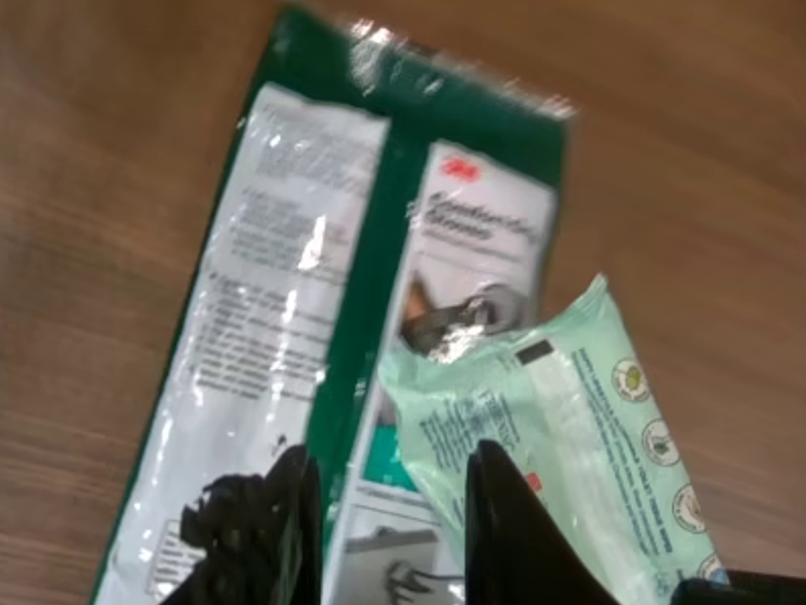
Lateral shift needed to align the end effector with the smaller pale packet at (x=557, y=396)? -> Right 4.4 cm
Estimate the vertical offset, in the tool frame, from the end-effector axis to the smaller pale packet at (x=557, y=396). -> Down 4.5 cm
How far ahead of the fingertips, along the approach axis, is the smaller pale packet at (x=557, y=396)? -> 7.5 cm
